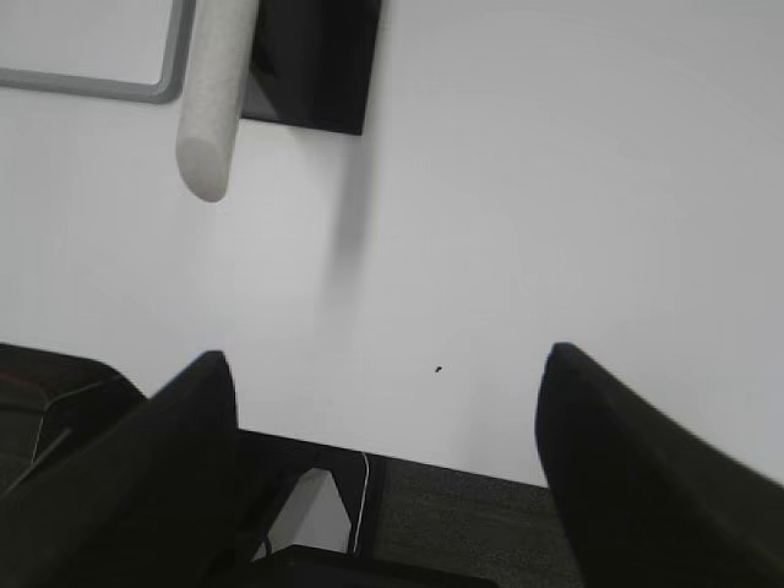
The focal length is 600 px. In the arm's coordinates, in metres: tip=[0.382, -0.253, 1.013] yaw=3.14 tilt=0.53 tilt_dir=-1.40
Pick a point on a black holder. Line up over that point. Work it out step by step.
Black holder: at (314, 45)
Going straight down, the gripper lands at: (422, 352)
Error right in the picture ≈ -0.055 m
Error up in the picture ≈ 0.169 m
Picture right, in the arm's axes = (cos(yaw), sin(yaw)) = (cos(3.14), sin(3.14)) = (-1.000, 0.002)
Picture up, in the arm's axes = (-sin(yaw), cos(yaw)) = (-0.002, -1.000)
Move = error right × picture right + error up × picture up = -0.055 × (-1.000, 0.002) + 0.169 × (-0.002, -1.000) = (0.055, -0.169) m
Goal = tip + move = (0.382, -0.253) + (0.055, -0.169) = (0.437, -0.422) m
Length of the move = √(0.055² + (-0.169)²) = 0.178 m
Already lined up (within 0.02 m)? 0.178 ≥ 0.02, so no
